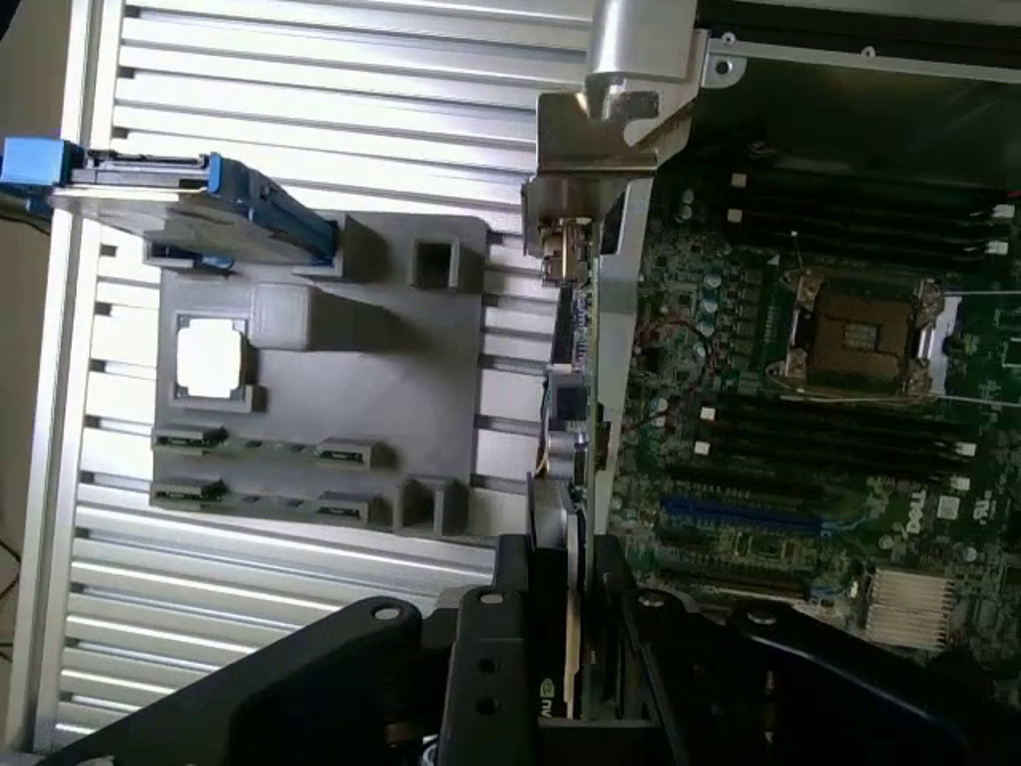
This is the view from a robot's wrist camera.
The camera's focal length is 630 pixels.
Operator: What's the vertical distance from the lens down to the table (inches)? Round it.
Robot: 16 inches
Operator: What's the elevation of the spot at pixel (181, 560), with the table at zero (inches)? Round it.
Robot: 0 inches
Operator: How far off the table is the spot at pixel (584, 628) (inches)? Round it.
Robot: 11 inches
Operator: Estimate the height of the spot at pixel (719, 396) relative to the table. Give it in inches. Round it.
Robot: 1 inch
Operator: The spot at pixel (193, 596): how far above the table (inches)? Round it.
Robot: 0 inches
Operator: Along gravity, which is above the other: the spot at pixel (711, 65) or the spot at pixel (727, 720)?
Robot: the spot at pixel (727, 720)
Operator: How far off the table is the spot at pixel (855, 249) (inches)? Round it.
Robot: 1 inch
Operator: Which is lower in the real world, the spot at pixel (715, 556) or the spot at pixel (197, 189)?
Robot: the spot at pixel (715, 556)
